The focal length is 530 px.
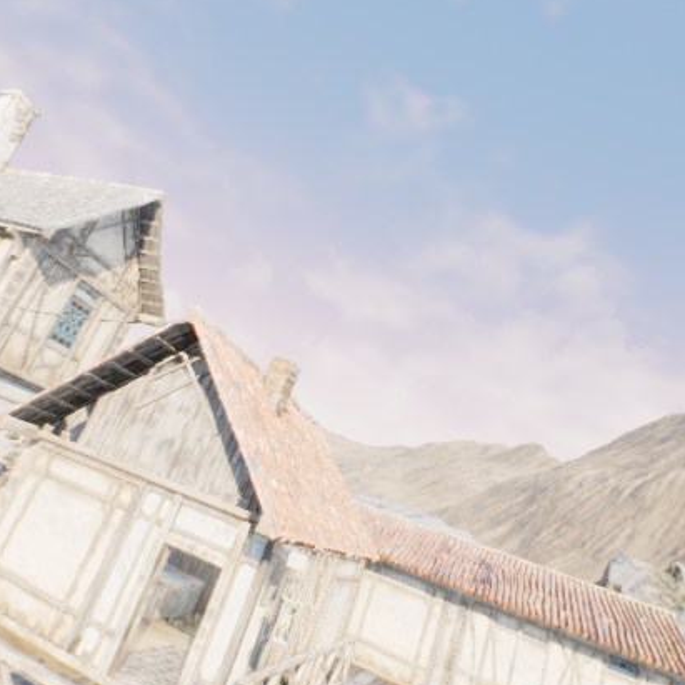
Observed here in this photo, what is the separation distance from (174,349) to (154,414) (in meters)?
1.27

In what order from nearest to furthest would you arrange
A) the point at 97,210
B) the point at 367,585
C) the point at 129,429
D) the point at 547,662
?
1. the point at 129,429
2. the point at 97,210
3. the point at 547,662
4. the point at 367,585

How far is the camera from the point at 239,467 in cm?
910

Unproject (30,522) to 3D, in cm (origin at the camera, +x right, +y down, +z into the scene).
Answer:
(-574, 332, 984)

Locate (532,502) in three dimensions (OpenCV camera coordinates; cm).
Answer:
(2398, 2028, 6784)

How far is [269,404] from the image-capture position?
11484 mm

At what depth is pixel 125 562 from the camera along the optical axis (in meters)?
9.08

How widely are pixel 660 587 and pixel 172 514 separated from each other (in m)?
24.8

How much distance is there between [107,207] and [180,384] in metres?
6.16

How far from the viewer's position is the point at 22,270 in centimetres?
1233

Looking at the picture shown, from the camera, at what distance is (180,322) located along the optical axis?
9629mm

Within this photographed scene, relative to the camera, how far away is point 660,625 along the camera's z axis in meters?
15.8

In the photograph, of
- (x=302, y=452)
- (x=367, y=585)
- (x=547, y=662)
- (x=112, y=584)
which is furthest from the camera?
(x=367, y=585)

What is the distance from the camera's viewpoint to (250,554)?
8.61 m

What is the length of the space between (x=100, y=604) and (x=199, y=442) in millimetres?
3008

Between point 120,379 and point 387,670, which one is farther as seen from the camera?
point 387,670

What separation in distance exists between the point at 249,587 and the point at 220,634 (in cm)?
77

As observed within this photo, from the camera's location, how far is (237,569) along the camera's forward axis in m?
8.54

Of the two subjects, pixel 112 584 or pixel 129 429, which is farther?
pixel 129 429

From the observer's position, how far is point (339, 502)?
13.1 metres

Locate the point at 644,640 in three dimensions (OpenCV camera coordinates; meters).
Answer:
(8.09, 8.02, 14.46)

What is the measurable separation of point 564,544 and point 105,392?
53900mm

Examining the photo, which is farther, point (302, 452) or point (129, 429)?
point (302, 452)
